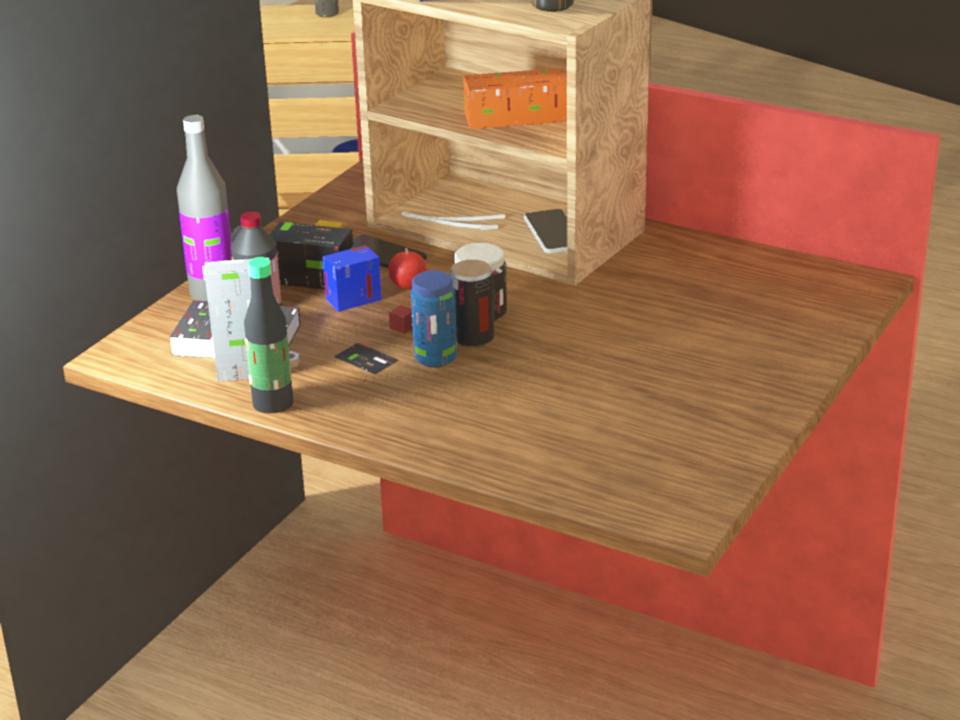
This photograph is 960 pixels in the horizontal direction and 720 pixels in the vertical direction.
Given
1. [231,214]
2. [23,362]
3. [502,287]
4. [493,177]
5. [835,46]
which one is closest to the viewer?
[502,287]

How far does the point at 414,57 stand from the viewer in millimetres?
3062

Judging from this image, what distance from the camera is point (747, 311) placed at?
2814 millimetres

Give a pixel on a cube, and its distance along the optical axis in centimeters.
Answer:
(401, 319), 276.9 centimeters

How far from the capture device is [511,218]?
308.5 centimetres

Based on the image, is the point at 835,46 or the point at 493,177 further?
the point at 835,46

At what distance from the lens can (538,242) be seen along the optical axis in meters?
3.005

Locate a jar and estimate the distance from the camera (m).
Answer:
(434, 319), 2.641 m

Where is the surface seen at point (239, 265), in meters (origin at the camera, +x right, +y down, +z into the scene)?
(-0.349, -0.137, 2.598)

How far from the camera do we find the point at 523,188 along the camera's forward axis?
3174 millimetres

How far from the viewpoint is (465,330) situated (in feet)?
8.926

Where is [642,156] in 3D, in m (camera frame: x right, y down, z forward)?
(0.271, -0.339, 2.983)

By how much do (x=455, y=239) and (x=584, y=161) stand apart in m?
0.311

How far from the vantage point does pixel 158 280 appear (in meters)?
3.256

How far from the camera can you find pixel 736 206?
3.005 metres

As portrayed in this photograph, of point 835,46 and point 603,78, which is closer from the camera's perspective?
point 603,78

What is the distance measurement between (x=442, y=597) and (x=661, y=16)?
11.117 feet

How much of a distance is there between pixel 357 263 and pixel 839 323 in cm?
75.7

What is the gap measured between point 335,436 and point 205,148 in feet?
1.808
